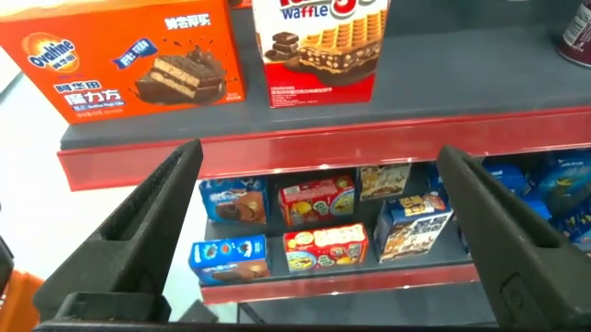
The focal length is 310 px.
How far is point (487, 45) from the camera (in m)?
0.35
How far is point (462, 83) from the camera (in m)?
0.31
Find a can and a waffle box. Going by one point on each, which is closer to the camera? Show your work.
Can: at (573, 49), depth ≈ 31.9 cm
Waffle box: at (319, 35), depth ≈ 23.4 cm
Compare the depths: 23.4 < 31.9
Answer: waffle box
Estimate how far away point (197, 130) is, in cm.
27.5
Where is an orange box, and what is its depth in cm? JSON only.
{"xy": [122, 58], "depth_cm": 24.8}
